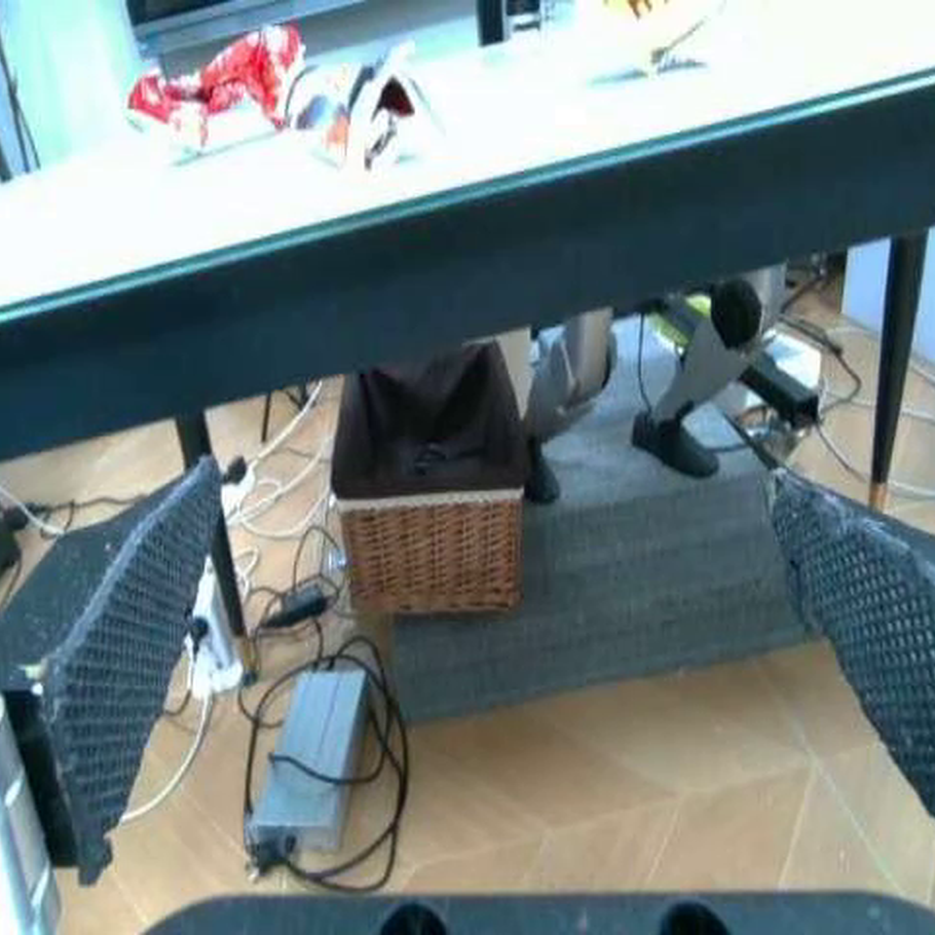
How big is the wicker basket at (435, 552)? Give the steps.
Actual span ≈ 28.3 cm
Edge pixels: (349, 557), (520, 549)
Apparent span = √((520 − 349)² + (557 − 549)²) = 171 px
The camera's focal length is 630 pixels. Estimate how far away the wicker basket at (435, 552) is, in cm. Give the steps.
Depth = focal length × actual span / apparent span = 630 × 28.3 / 171 = 104.3 cm
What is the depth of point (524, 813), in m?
0.94
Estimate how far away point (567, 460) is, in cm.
138.7
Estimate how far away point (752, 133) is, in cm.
20.4
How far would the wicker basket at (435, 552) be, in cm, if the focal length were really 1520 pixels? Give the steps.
Depth = focal length × actual span / apparent span = 1520 × 28.3 / 171 = 251.6 cm
